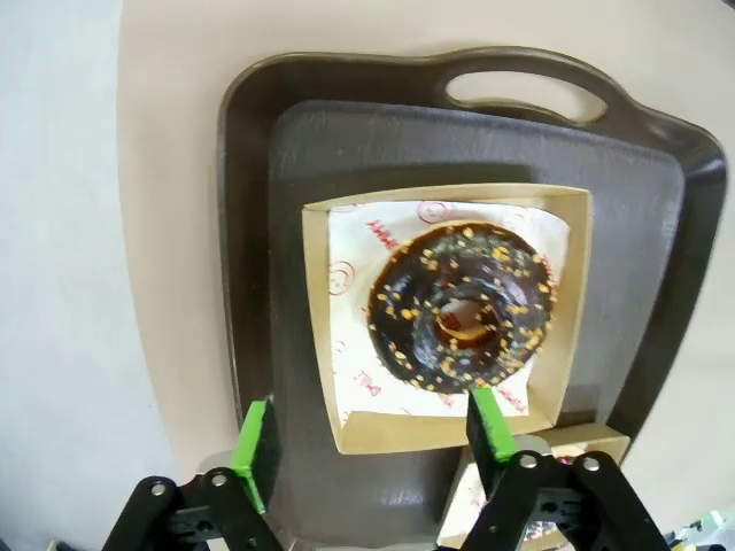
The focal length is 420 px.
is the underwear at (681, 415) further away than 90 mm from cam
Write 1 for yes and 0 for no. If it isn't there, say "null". null
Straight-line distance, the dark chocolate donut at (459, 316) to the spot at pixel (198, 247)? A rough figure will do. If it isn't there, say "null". Roughly 144 mm in a straight line.
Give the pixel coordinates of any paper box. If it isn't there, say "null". (574, 299)
